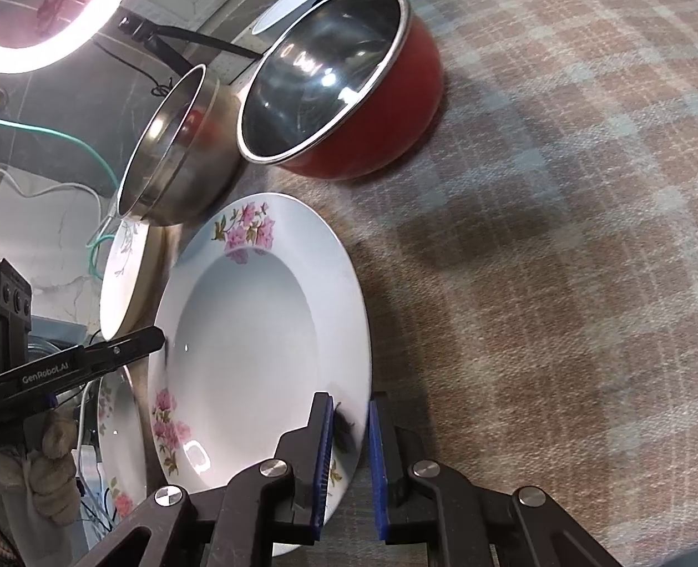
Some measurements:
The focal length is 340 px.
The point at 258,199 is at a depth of 18.2 centimeters.
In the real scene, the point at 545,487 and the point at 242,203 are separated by 20.4 centimeters, point to point.
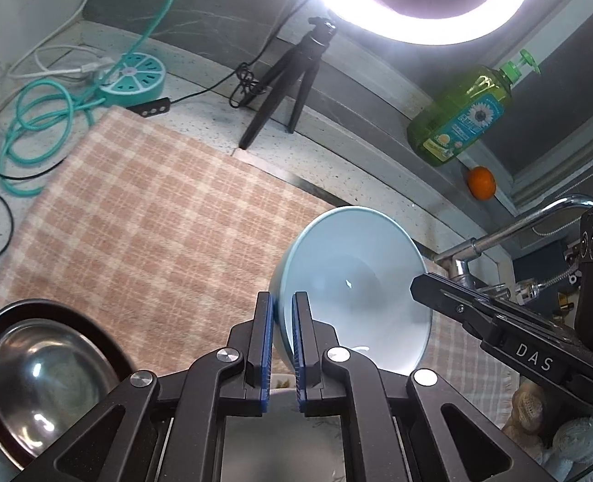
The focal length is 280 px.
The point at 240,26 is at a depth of 31.2 centimeters.
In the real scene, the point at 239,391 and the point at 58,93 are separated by 46.3 centimeters, point to point.
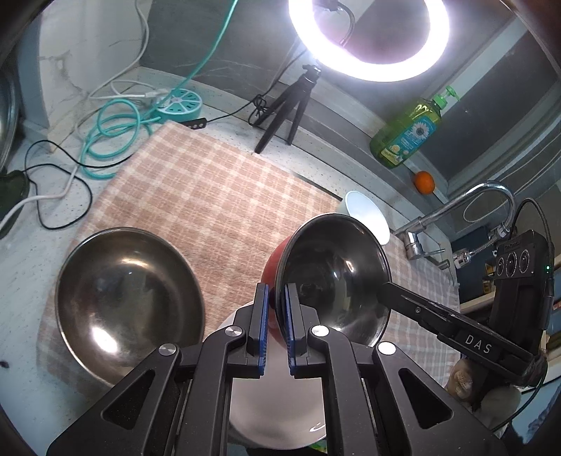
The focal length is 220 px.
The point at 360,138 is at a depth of 50.8 centimeters.
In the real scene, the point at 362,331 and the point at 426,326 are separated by 5.5 centimeters, point to point.
